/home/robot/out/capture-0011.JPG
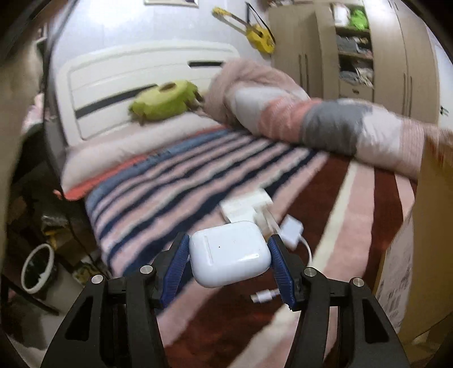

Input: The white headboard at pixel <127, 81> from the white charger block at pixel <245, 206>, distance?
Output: 1003 millimetres
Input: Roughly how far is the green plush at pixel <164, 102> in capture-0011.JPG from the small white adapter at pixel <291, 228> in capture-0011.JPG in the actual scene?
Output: 702 millimetres
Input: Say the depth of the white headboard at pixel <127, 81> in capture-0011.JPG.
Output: 731 millimetres
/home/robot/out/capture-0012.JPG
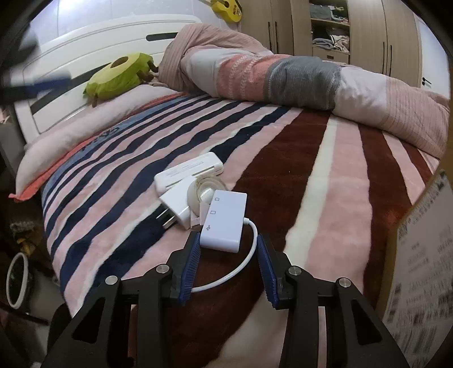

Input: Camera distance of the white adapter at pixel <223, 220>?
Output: 123 millimetres
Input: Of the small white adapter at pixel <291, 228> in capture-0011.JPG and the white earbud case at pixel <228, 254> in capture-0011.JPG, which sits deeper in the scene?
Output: the small white adapter
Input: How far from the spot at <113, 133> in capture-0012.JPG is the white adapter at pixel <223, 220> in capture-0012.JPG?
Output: 468 millimetres
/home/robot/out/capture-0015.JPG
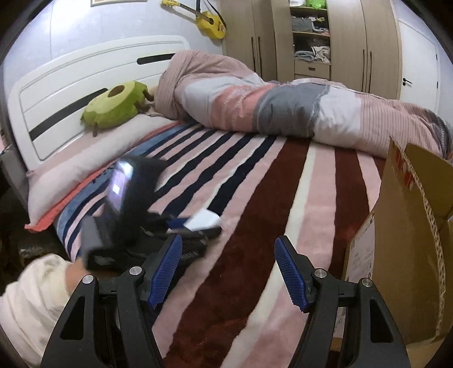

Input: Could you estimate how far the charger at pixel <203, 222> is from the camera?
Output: 246 millimetres
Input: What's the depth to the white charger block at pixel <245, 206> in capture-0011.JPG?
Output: 280 millimetres
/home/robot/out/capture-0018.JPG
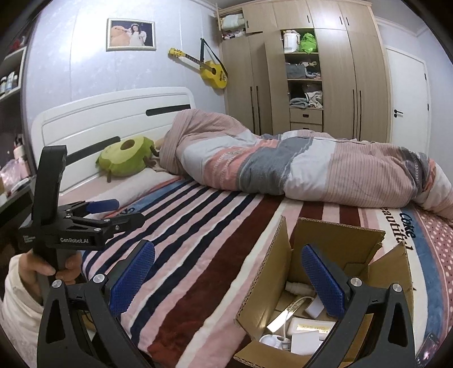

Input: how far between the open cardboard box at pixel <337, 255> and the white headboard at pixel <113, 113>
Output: 1334 millimetres
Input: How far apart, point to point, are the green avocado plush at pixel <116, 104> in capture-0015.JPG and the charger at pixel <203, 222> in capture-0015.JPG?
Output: 649 millimetres
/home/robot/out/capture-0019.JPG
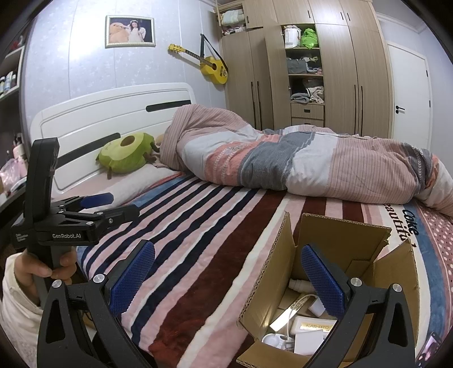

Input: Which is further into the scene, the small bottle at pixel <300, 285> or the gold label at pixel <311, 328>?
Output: the small bottle
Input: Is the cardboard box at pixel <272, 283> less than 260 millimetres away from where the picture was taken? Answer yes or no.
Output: yes
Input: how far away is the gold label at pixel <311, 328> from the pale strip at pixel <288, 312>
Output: 55 millimetres
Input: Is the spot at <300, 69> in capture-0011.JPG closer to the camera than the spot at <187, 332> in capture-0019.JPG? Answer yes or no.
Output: no
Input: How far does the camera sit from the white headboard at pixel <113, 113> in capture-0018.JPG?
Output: 918 millimetres
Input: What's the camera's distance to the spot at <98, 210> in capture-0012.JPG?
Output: 193 millimetres
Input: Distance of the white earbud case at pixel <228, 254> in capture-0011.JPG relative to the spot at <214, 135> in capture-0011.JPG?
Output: 640 millimetres
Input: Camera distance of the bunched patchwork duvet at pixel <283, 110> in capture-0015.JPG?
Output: 442 millimetres
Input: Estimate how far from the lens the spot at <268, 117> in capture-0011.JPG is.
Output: 544 millimetres
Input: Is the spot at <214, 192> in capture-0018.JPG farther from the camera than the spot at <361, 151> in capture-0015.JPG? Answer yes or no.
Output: yes
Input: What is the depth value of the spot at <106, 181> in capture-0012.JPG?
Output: 238 millimetres
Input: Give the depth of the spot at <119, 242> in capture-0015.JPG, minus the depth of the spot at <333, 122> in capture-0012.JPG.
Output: -200 millimetres
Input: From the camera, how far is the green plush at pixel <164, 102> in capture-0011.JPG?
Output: 643 millimetres
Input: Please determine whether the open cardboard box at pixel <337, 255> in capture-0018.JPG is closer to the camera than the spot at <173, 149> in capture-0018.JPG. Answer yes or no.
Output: yes
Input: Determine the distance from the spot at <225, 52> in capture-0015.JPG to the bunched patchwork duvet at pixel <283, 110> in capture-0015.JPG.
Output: 1972 millimetres
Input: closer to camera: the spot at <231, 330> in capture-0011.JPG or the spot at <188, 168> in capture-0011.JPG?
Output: the spot at <231, 330> in capture-0011.JPG
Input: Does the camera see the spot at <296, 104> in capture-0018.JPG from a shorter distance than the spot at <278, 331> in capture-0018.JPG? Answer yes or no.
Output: no
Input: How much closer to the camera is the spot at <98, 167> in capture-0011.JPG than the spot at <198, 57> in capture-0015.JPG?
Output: 248 millimetres
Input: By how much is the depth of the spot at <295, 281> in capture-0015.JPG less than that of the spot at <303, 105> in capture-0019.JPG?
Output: 1652 millimetres
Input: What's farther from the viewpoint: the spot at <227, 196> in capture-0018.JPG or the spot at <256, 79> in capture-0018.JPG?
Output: the spot at <256, 79> in capture-0018.JPG
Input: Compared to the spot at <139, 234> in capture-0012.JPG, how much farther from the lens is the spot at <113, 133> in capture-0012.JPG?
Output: 242 millimetres
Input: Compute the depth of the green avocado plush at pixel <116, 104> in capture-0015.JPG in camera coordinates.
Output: 542 millimetres
